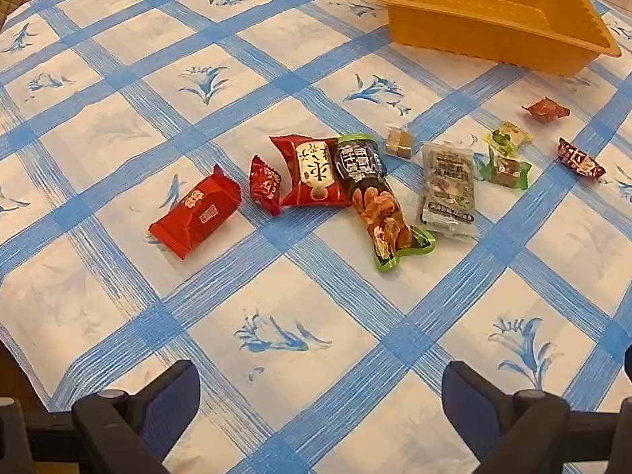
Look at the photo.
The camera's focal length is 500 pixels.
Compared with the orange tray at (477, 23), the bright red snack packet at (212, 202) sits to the left in the photo.
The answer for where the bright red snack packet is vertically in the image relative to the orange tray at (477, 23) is down.
